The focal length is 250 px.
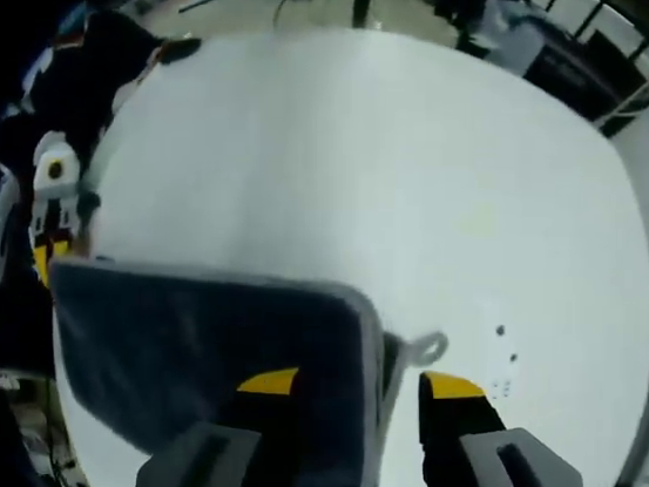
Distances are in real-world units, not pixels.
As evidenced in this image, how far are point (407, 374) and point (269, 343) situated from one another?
110 millimetres

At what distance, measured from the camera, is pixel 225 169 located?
0.23 metres

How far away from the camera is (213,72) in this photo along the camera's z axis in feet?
0.95

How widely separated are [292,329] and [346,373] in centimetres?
4.7

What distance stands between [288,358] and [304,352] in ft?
0.04

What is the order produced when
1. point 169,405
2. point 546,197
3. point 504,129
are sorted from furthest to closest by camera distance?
point 504,129 > point 546,197 > point 169,405

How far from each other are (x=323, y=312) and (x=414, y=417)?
0.12 metres

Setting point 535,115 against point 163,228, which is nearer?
point 163,228

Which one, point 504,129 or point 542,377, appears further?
point 504,129

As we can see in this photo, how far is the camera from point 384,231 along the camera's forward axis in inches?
8.07

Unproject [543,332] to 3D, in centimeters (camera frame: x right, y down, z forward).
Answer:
(22.4, 9.0, 16.9)

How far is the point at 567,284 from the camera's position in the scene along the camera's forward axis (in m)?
0.18

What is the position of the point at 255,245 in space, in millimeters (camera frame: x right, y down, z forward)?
(-58, 1, 204)

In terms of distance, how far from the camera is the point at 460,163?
0.23m

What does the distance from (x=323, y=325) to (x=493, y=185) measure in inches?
8.89

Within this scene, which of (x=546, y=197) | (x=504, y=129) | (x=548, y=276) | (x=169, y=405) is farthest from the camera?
(x=504, y=129)

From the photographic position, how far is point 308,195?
8.53 inches

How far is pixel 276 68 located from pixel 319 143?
0.546ft

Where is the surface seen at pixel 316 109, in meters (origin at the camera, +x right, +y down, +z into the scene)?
(-0.013, -0.150, 0.251)

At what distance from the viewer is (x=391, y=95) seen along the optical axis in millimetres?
259

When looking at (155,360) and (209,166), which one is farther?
(209,166)

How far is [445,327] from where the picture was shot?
0.18m

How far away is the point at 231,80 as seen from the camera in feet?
0.91
